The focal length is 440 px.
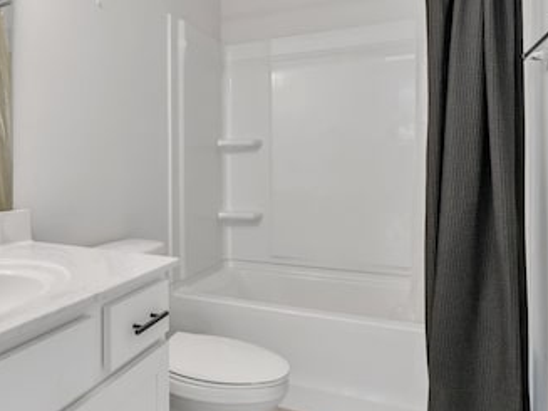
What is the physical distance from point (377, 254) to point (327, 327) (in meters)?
0.81

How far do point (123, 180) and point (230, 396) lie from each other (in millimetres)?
971

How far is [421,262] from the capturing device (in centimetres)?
266

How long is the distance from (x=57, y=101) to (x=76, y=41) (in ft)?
0.88

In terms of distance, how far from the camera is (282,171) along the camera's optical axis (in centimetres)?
287

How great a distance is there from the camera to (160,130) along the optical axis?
7.00ft

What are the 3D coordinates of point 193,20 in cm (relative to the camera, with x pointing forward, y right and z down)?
(248, -49, -110)

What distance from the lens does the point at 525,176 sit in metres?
1.79

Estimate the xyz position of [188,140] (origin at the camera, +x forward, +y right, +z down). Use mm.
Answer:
(2409, -497, -373)

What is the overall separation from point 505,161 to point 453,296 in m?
0.46

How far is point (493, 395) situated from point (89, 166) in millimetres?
1585

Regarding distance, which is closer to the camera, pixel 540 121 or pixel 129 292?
pixel 129 292

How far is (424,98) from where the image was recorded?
2595mm

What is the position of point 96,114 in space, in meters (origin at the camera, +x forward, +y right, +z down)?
(1.64, -0.73, -0.37)

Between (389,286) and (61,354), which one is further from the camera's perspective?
(389,286)

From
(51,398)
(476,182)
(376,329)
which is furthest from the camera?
(376,329)

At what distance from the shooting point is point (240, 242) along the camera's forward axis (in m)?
2.94

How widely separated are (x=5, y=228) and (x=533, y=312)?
69.8 inches

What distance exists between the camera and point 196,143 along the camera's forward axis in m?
2.53

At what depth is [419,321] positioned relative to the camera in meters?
2.30

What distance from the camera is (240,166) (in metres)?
2.93

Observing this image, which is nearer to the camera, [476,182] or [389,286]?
[476,182]

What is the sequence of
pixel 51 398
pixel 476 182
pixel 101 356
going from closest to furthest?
pixel 51 398 → pixel 101 356 → pixel 476 182
